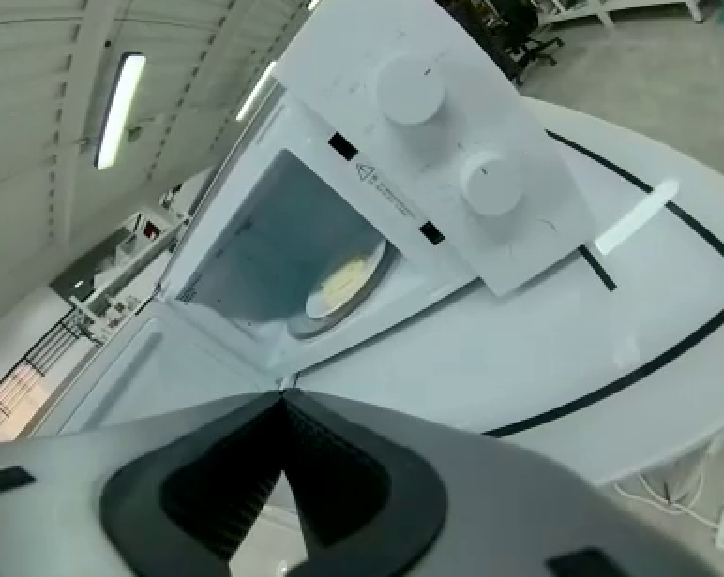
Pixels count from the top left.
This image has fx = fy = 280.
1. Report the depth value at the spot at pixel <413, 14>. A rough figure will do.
approximately 0.11 m
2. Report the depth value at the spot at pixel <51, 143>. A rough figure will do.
approximately 1.23 m
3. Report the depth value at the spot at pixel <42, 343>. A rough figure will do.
approximately 1.87 m
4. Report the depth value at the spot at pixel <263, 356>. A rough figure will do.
approximately 0.40 m
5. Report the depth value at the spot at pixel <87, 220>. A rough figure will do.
approximately 2.28 m
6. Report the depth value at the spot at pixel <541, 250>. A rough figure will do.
approximately 0.20 m
